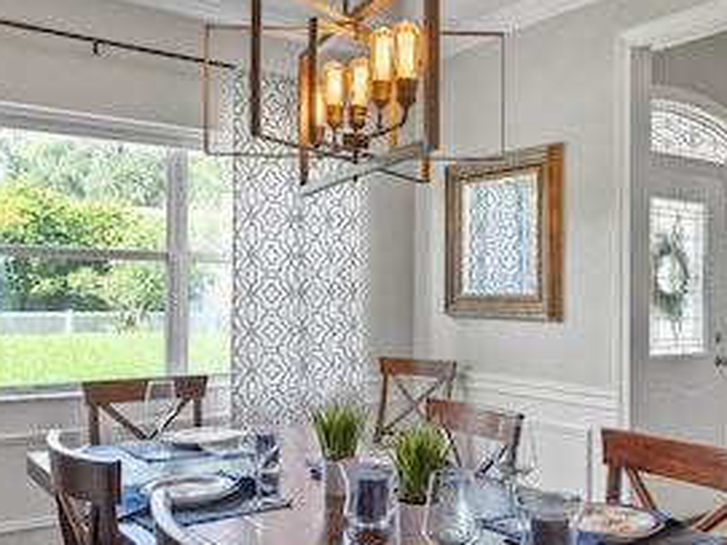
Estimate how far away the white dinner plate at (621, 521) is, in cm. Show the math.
Opposite edges: (579, 521), (663, 528)
Physical size ~ 20.0 cm
Size in the image = sqrt((663 - 579)**2 + (528 - 521)**2) = 84 px
Focal length ~ 800 px
Depth = focal length * physical size / size in the image = 800 * 20.0 / 84 = 190.5 cm
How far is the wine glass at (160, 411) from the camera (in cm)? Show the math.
Opposite edges: (156, 379), (157, 437)
Physical size ~ 20.0 cm
Size in the image = sqrt((157 - 156)**2 + (437 - 379)**2) = 58 px
Depth = focal length * physical size / size in the image = 800 * 20.0 / 58 = 275.9 cm
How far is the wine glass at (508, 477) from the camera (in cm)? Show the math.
Opposite edges: (521, 413), (493, 527)
Physical size ~ 27.4 cm
Size in the image = sqrt((521 - 493)**2 + (527 - 413)**2) = 117 px
Depth = focal length * physical size / size in the image = 800 * 27.4 / 117 = 187.4 cm
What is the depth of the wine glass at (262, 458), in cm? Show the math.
Opposite edges: (263, 417), (265, 498)
Physical size ~ 22.9 cm
Size in the image = sqrt((265 - 263)**2 + (498 - 417)**2) = 81 px
Depth = focal length * physical size / size in the image = 800 * 22.9 / 81 = 226.2 cm
